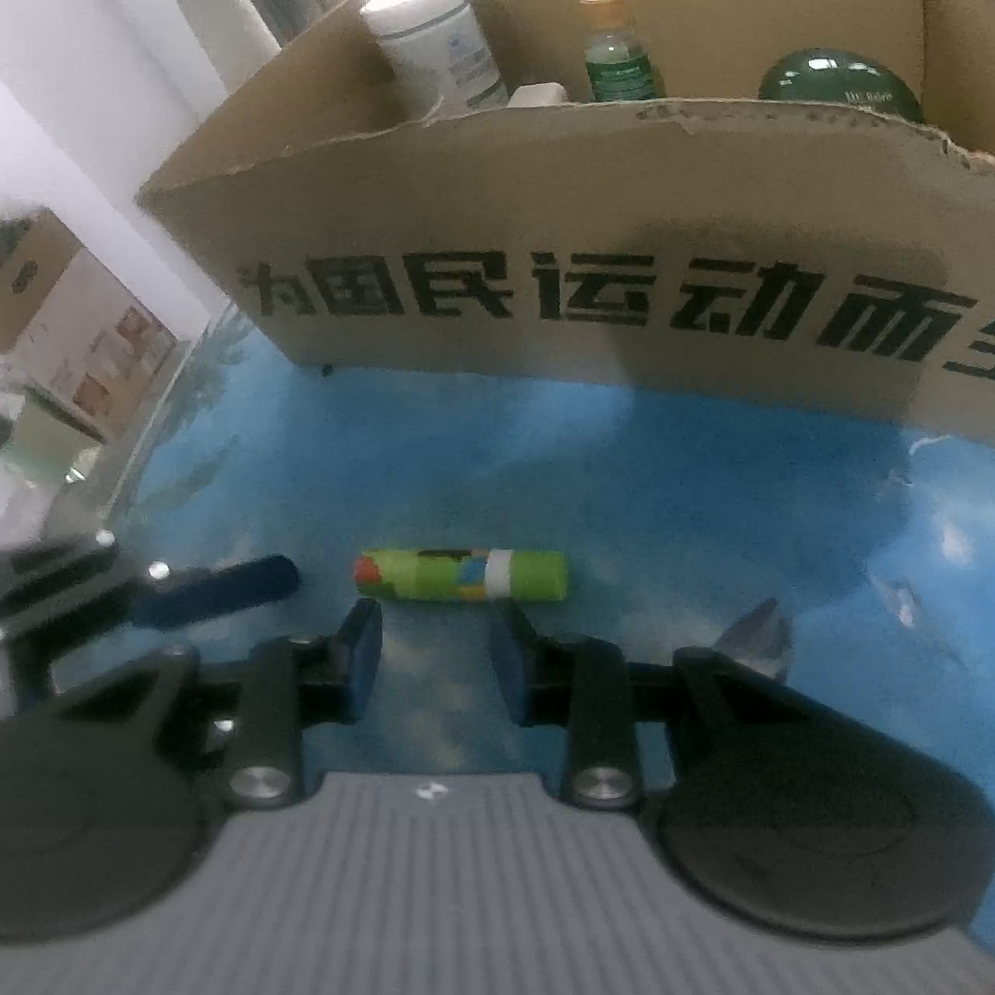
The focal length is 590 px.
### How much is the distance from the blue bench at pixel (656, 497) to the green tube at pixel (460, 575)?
65 mm

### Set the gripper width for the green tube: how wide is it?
16 mm

